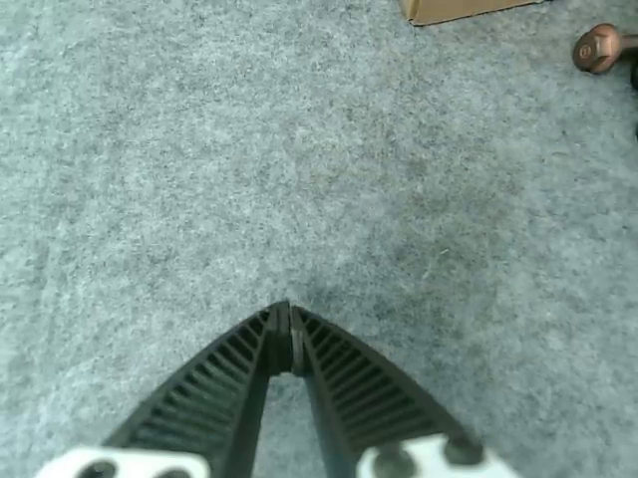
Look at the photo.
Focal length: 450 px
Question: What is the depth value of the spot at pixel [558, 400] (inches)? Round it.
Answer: approx. 6 inches

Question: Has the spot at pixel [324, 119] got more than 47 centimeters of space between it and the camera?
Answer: no

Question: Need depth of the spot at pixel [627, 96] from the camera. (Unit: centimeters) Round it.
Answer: approx. 20 centimeters

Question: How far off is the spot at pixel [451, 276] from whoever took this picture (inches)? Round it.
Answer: approx. 7 inches

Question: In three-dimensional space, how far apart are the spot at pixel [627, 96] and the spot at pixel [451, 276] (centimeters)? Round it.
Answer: approx. 12 centimeters

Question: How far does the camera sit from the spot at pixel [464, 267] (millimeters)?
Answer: approx. 174 millimeters

